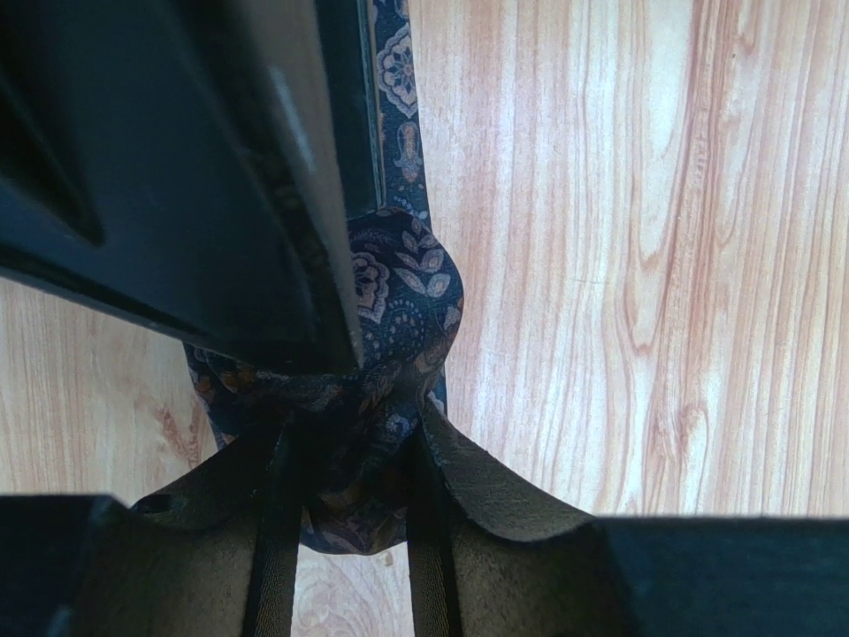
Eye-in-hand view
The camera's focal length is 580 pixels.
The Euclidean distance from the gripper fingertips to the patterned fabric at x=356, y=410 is 0.04 m.
